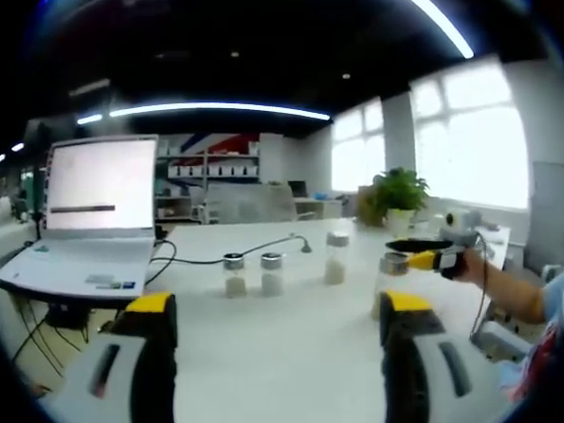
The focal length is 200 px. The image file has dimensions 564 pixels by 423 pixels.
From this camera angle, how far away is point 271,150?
525.4cm

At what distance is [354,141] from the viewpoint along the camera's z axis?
3646 millimetres

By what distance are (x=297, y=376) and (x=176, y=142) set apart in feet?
18.333

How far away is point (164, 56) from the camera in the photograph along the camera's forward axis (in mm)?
1825

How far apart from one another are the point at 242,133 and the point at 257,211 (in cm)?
410.7

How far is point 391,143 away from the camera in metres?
2.725

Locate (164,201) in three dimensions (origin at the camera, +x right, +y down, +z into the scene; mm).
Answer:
(-3062, -252, 4522)

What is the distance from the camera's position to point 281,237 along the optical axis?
925 millimetres

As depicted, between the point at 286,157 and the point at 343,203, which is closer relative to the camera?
the point at 343,203

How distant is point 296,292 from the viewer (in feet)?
1.401

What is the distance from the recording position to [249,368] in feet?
0.666

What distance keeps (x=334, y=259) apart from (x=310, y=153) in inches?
204.24

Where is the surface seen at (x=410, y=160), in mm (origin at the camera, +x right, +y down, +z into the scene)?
(1897, -737, 2401)

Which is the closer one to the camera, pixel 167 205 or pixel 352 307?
pixel 352 307

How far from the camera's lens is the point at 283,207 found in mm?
2318

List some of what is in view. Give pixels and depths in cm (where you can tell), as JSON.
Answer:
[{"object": "open laptop", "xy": [94, 211]}, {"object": "potted plant", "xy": [398, 193], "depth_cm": 95.2}]

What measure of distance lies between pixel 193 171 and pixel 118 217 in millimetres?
4844
